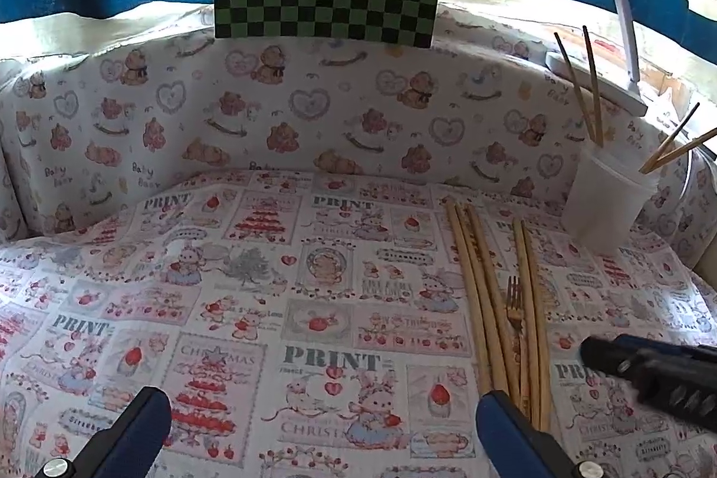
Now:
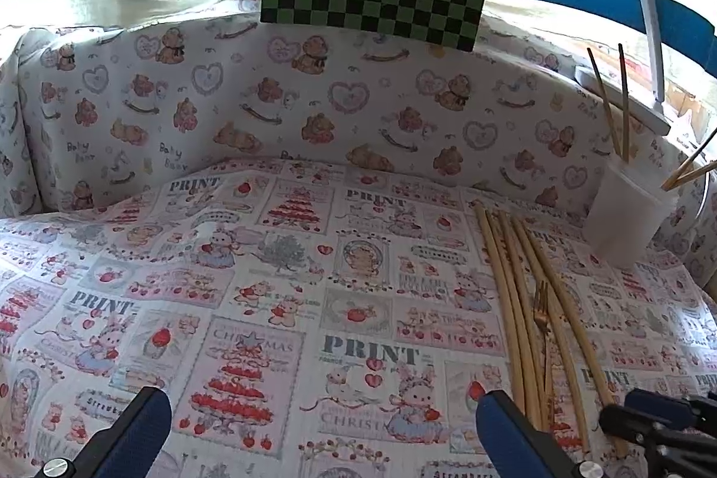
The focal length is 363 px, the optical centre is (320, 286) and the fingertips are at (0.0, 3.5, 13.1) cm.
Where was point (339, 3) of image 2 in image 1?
[291, 12]
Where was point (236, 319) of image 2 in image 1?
[202, 335]
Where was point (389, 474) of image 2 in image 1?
out of view
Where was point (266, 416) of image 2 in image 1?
[229, 427]
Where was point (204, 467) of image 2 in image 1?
[173, 477]
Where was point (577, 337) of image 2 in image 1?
[552, 331]
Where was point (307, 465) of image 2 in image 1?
[267, 473]
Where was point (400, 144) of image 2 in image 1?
[365, 146]
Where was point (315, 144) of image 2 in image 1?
[281, 153]
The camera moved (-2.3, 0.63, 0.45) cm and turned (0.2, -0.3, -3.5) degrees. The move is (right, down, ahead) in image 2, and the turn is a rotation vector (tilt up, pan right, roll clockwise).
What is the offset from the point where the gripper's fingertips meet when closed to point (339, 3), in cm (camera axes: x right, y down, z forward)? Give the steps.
In image 1: (291, 12)
Lens distortion: too large to triangulate
Depth by eye ~ 21.5 cm
Right of the camera ~ 1.5 cm
Down from the camera ~ -21.5 cm
From the fingertips = (right, down, depth) - fingertips = (1.5, -21.5, 21.5) - (0.0, 3.5, 13.1) = (1.5, -25.0, 8.4) cm
Between the fingers? no
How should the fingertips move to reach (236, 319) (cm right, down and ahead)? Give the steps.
In image 1: (202, 335)
Lens distortion: too large to triangulate
Depth by eye ~ 20.0 cm
Right of the camera = (x - centre x) * depth / focal length = (236 - 320) * 20.0 / 363 = -4.6 cm
Down from the camera = (y - centre y) * depth / focal length = (319 - 286) * 20.0 / 363 = 1.8 cm
From the fingertips = (right, down, depth) - fingertips = (-4.6, 1.8, 20.0) - (0.0, 3.5, 13.1) = (-4.6, -1.7, 6.9) cm
Between the fingers? no
